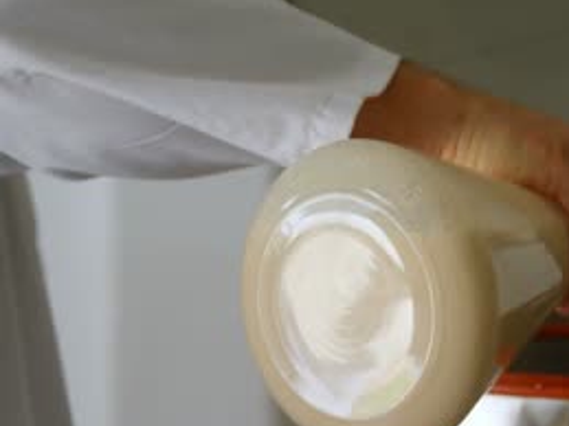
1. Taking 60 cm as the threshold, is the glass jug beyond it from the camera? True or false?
true
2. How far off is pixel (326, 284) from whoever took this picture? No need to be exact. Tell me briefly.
Pixel (326, 284) lies at roughly 136 cm from the camera.
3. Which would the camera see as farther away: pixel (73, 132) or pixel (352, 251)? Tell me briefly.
Between pixel (352, 251) and pixel (73, 132), the one that lies farther from the camera is pixel (73, 132).
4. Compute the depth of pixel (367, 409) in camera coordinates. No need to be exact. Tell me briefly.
Pixel (367, 409) appears at a camera distance of 136 cm.
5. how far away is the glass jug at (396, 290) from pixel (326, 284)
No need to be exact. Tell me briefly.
The Euclidean distance from pixel (326, 284) to the glass jug at (396, 290) measures 4 cm.
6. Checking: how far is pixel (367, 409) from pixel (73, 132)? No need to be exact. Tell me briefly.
The direct distance between pixel (367, 409) and pixel (73, 132) works out to 39 cm.
